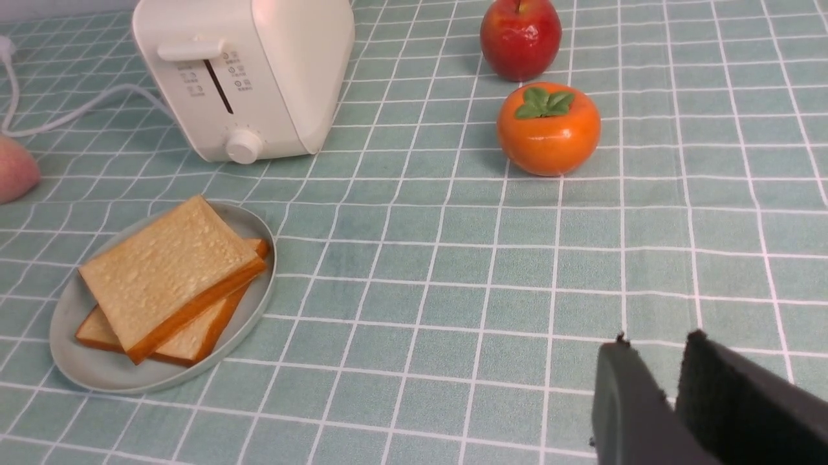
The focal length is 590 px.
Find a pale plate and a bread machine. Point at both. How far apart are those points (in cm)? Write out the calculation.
Pale plate: pixel (99, 370), depth: about 44.3 cm
Bread machine: pixel (246, 57), depth: about 47.8 cm
Difference in the image plane: about 26.6 cm
Depth difference = 47.8 - 44.3 = 3.5 cm
Total distance = sqrt(difference in the image plane^2 + depth difference^2) = sqrt(26.6^2 + 3.5^2) = 26.8 cm
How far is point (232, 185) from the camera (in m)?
0.573
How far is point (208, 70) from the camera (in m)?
0.488
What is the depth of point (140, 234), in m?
0.482
